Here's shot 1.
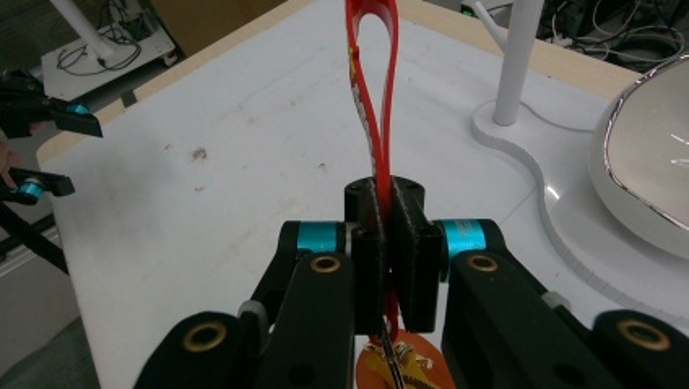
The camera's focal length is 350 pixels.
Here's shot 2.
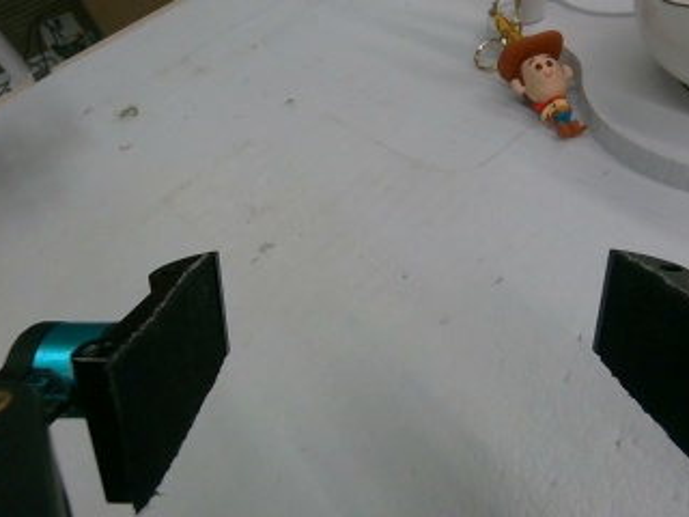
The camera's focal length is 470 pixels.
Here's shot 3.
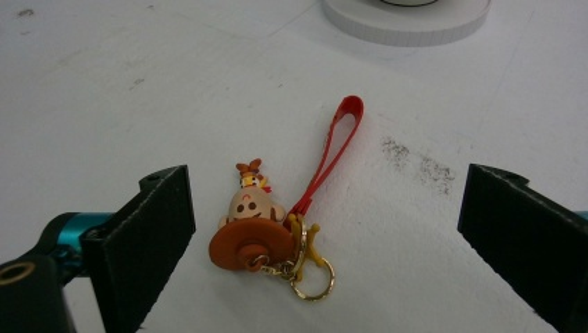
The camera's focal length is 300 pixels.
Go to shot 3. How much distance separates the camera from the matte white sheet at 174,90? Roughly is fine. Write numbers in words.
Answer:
twenty-five centimetres
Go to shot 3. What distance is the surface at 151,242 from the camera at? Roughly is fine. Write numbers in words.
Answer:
seven centimetres
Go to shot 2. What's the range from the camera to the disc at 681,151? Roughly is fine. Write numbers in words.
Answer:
twenty-two centimetres
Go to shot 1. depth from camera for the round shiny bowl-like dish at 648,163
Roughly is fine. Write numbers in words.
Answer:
twenty-seven centimetres
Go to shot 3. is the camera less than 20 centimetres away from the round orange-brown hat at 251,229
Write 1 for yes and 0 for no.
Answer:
1
